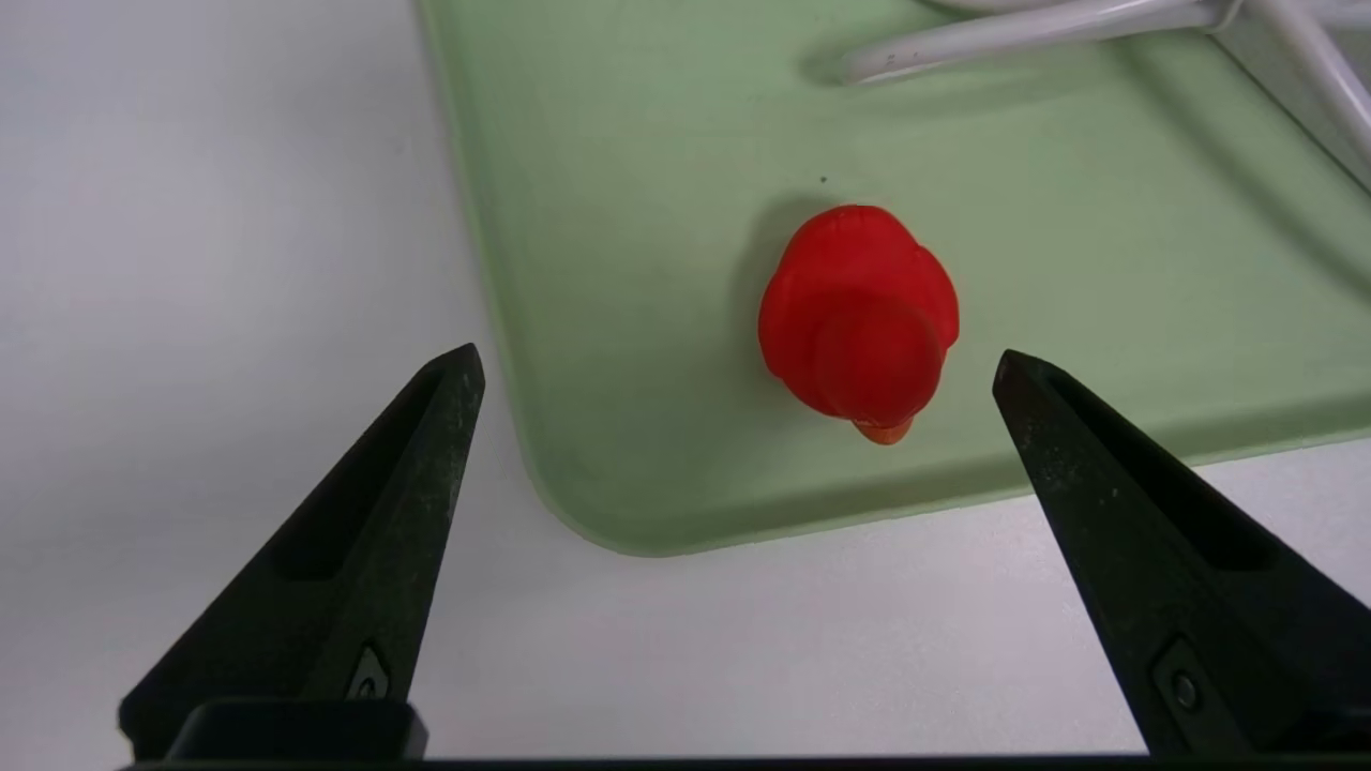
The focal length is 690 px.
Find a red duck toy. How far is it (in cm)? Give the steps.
Pixel: (857, 320)
Edges: (776, 271), (945, 360)
Size in the image = sqrt((945 - 776)^2 + (360 - 271)^2) = 191 px
True size: about 4.2 cm
Depth = focal length * true size / size in the image = 690 * 4.2 / 191 = 15.2 cm
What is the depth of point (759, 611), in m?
0.191
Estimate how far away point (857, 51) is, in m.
0.163
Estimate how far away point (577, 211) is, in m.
0.179
